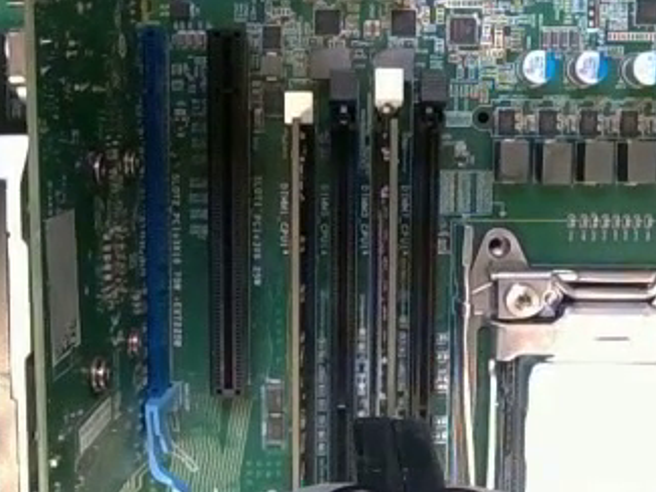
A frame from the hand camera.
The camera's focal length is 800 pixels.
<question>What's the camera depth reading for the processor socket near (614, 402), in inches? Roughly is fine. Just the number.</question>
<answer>8</answer>
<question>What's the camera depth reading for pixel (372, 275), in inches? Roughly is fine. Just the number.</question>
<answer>8</answer>
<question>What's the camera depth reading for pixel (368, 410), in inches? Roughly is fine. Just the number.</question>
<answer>8</answer>
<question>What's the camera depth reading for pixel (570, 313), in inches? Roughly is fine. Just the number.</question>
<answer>8</answer>
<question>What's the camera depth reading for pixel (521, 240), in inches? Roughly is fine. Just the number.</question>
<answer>8</answer>
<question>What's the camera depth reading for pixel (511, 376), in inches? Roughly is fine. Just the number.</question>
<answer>8</answer>
